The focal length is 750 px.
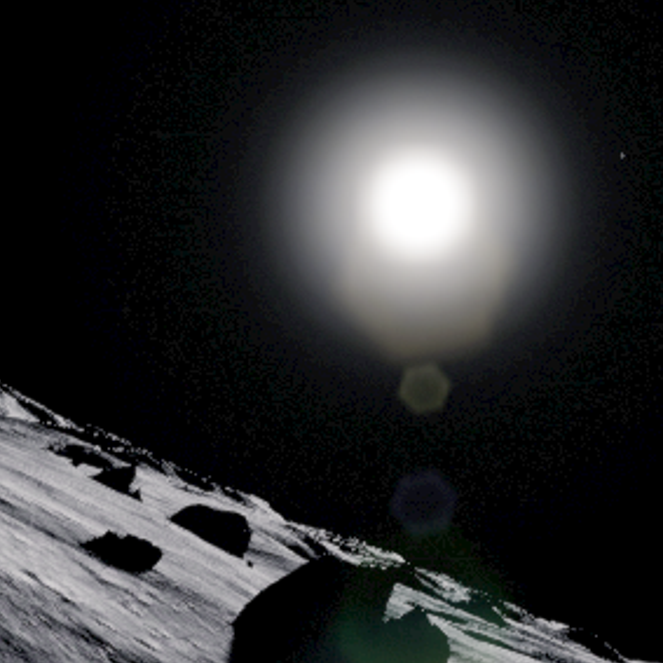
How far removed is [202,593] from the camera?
137 ft

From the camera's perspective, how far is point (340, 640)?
1471 inches

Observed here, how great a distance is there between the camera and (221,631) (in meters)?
33.9

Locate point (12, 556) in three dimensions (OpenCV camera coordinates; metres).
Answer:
(-11.38, 8.48, 27.94)

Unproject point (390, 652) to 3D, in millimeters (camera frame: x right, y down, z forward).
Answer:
(4058, 22041, 47989)

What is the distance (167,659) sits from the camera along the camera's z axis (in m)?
25.4

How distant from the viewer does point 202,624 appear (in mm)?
33438

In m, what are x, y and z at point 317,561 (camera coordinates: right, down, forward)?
(-0.65, 13.50, 41.91)

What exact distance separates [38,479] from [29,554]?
36.4 meters

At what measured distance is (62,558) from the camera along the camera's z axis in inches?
1259

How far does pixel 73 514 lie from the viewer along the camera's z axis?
48.9 meters

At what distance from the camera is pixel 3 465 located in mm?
62039

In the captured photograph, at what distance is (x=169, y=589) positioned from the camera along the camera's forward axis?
38090 millimetres
